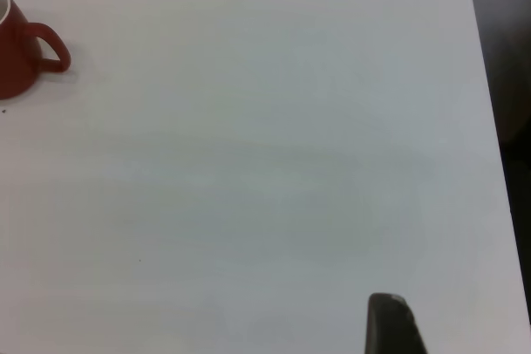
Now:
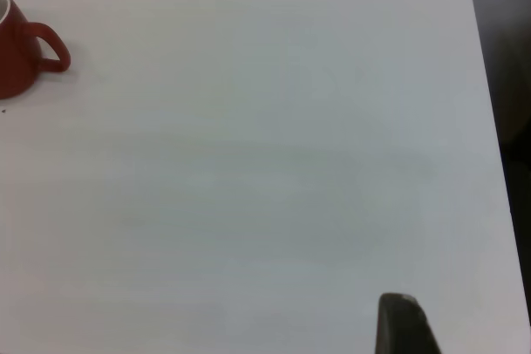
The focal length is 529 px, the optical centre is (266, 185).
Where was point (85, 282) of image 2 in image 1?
[85, 282]
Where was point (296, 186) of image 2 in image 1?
[295, 186]
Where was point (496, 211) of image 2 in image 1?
[496, 211]
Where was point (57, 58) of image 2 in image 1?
[58, 59]
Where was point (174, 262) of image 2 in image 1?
[174, 262]
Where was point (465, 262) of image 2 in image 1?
[464, 262]
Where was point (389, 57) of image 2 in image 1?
[389, 58]
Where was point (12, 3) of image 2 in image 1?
[12, 4]
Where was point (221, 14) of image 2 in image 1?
[220, 14]
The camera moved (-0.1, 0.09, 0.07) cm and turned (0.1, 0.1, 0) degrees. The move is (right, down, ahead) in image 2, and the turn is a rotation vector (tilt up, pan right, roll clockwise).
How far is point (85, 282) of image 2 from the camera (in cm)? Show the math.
In image 1: (85, 282)
Lens distortion: small
Without the rotation = (85, 282) rotated by (-0.1, -0.1, 0) degrees = (84, 283)
Disparity in x = 84 - 85 = -1 px, too small to triangulate
Depth by eye ≈ 47.4 cm
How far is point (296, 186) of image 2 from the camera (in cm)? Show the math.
In image 1: (295, 186)
Lens distortion: small
Without the rotation = (295, 186) rotated by (-0.1, -0.1, 0) degrees = (294, 187)
Disparity in x = 294 - 296 = -2 px, too small to triangulate
Depth by eye ≈ 52.6 cm
